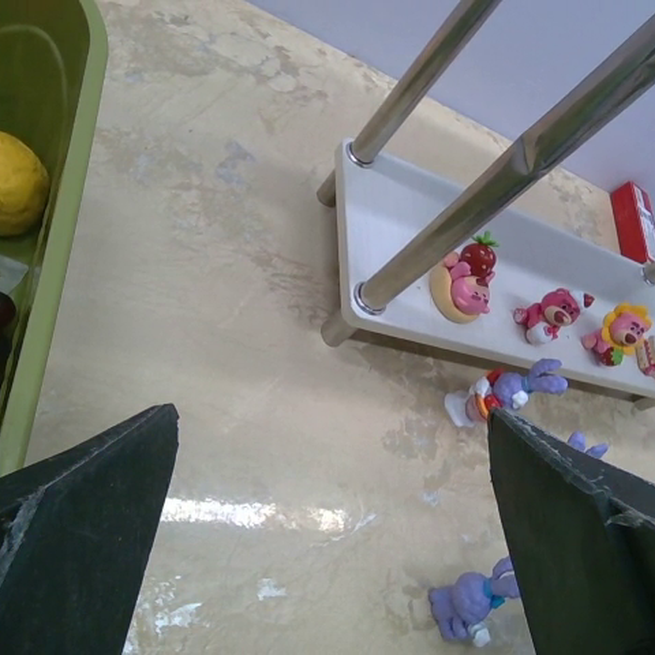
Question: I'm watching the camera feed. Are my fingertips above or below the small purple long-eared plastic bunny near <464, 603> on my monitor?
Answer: In the picture, the fingertips are above the small purple long-eared plastic bunny near <464, 603>.

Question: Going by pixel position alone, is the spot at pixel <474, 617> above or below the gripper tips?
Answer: The spot at pixel <474, 617> appears below the gripper tips in the camera image.

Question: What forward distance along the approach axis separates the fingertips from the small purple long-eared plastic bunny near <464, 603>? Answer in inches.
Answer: The forward offset of the small purple long-eared plastic bunny near <464, 603> from the gripper's fingertips along the tool axis is 1.1 in.

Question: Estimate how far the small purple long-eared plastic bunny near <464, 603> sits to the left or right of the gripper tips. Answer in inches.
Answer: The off-center distance of the small purple long-eared plastic bunny near <464, 603> from the gripper centerline is 3.3 in to the right.

